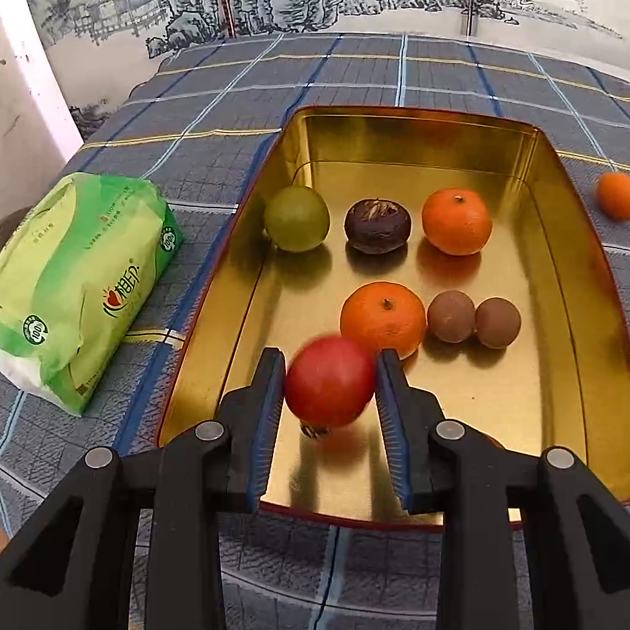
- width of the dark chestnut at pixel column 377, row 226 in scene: 1.5 inches
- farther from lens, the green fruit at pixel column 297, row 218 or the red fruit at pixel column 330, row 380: the green fruit
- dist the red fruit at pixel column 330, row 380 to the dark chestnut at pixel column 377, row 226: 4.7 inches
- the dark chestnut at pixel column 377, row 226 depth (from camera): 8.0 inches
